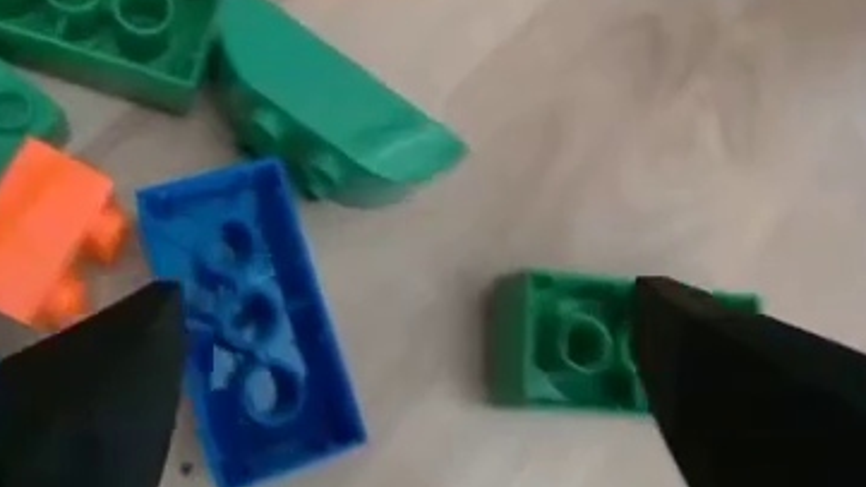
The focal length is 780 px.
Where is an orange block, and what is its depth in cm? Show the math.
Pixel: (49, 219)
Edge pixels: (1, 311), (81, 163)
Size in pixels = sqrt((81 - 1)^2 + (311 - 163)^2) = 168 px
Actual size ≈ 3.1 cm
Depth = focal length * actual size / size in pixels = 780 * 3.1 / 168 = 14.4 cm
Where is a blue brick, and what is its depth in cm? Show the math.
Pixel: (267, 377)
Edge pixels: (203, 176), (294, 472)
Size in pixels = sqrt((294 - 203)^2 + (472 - 176)^2) = 310 px
Actual size ≈ 6.3 cm
Depth = focal length * actual size / size in pixels = 780 * 6.3 / 310 = 15.9 cm
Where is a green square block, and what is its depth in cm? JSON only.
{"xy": [85, 1], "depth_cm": 17.5}
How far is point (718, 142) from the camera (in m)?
0.227
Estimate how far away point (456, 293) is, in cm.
19.4
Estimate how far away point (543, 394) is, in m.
0.175
